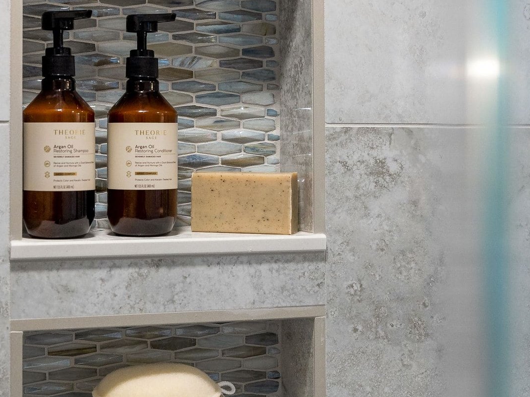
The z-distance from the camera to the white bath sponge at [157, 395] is 99.4 cm.
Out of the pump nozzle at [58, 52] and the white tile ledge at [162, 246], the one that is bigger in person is the white tile ledge.
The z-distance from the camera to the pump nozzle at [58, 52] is 100.9 cm.
